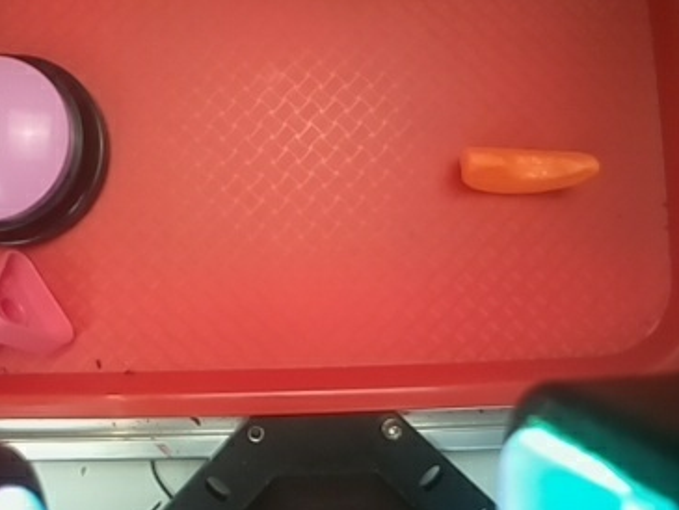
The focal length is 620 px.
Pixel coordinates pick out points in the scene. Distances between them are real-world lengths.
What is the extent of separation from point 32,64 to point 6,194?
0.194ft

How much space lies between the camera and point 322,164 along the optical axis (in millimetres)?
297

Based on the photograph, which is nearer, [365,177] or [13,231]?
[13,231]

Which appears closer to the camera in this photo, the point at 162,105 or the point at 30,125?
the point at 30,125

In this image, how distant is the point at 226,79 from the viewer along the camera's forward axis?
29.4 cm

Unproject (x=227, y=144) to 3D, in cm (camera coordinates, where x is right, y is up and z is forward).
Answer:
(-5.3, 5.3, 29.2)

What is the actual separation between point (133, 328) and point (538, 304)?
0.194 m

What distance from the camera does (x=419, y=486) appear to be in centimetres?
26.7

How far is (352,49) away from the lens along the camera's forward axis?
30.2 cm

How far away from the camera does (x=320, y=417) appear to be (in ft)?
0.902

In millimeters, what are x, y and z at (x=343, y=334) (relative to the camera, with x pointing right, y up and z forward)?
(2, -37, 293)

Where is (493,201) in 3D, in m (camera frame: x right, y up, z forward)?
(0.075, 0.026, 0.305)

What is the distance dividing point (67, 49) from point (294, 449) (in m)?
0.219

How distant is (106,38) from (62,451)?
202 millimetres

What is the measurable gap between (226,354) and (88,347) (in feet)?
0.215

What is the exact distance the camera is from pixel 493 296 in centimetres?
30.2

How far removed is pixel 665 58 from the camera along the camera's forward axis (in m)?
0.317

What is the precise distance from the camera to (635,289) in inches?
12.22

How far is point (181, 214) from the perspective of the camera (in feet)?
0.944

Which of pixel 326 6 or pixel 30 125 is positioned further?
pixel 326 6

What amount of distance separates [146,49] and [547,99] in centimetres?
19.9
